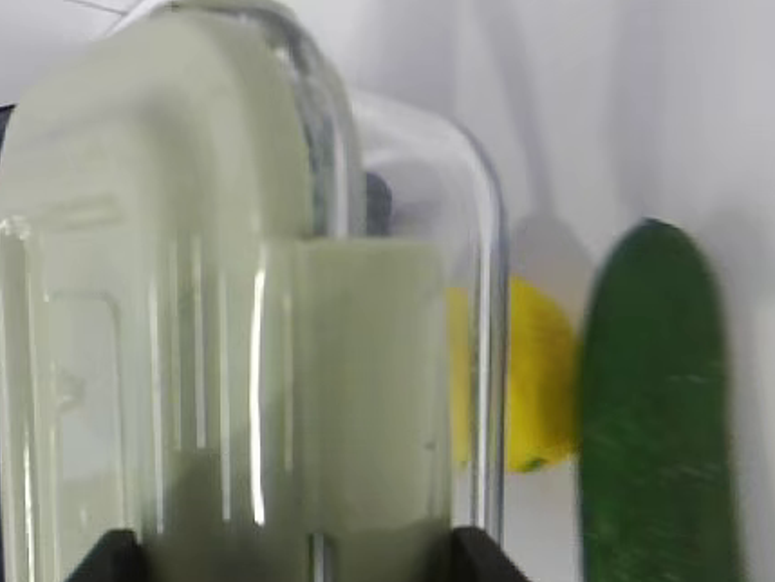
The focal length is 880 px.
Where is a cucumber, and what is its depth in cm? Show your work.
Position in the image: (665, 581)
Edge pixels: (581, 508), (732, 488)
Span in the image = √((732 − 581)² + (508 − 488)²) = 152 px
Actual span ≈ 3.8 cm
Depth = focal length × actual span / span in the image = 880 × 3.8 / 152 = 22.0 cm
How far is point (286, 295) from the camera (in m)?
0.091
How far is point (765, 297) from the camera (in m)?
0.242
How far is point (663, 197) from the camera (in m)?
0.270
